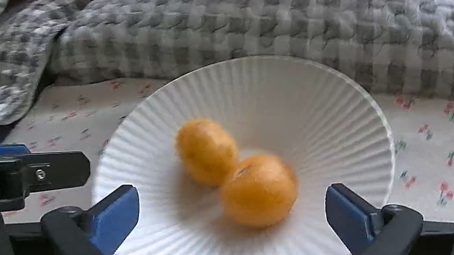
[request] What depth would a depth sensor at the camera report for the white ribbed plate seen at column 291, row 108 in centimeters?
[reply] 30 cm.
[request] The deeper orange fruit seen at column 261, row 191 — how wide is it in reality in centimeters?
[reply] 4 cm.
